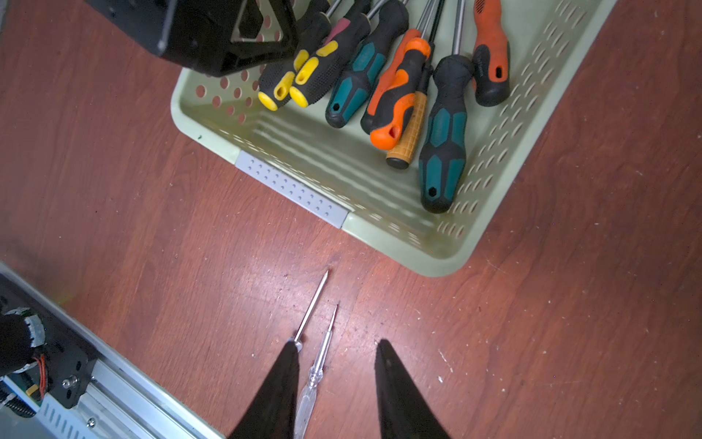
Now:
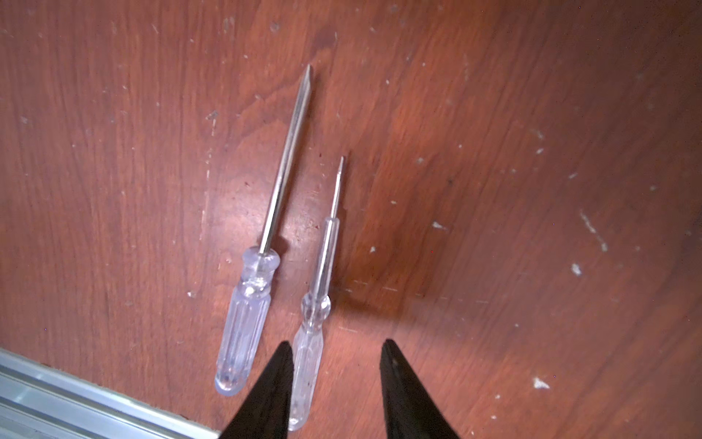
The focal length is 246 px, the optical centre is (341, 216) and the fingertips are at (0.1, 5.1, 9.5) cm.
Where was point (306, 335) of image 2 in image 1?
[308, 389]
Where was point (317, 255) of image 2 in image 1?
[320, 347]
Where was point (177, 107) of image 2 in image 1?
[272, 268]
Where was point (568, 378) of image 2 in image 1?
out of view
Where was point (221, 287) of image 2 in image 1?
[269, 354]
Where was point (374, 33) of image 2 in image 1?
[354, 260]
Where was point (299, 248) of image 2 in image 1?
[312, 341]
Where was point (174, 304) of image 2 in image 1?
[243, 359]
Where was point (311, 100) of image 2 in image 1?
[327, 278]
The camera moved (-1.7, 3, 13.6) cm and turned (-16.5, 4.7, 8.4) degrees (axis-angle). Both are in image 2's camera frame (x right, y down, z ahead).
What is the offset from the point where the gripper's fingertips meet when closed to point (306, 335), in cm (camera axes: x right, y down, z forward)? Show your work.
Same point in image 1: (308, 389)
Lens distortion: small, but non-square pixels can throw off triangulation
Depth ~ 11.6 cm
Right of the camera ~ -1.6 cm
Down from the camera ~ 5.2 cm
From the fingertips = (right, down, depth) - fingertips = (-1.6, 5.2, 11.6) - (0.1, 5.1, 9.5) = (-1.7, 0.1, 2.1) cm
Between the fingers? no
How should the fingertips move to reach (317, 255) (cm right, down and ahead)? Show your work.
Same point in image 1: (320, 347)
Lens distortion: small, but non-square pixels can throw off triangulation
Depth ~ 10.8 cm
Right of the camera = (x - centre x) * depth / focal length = (317 - 341) * 10.8 / 246 = -1.1 cm
Down from the camera = (y - centre y) * depth / focal length = (255 - 216) * 10.8 / 246 = 1.7 cm
From the fingertips = (right, down, depth) - fingertips = (-1.1, 1.7, 10.8) - (0.1, 5.1, 9.5) = (-1.2, -3.4, 1.3) cm
Between the fingers? no
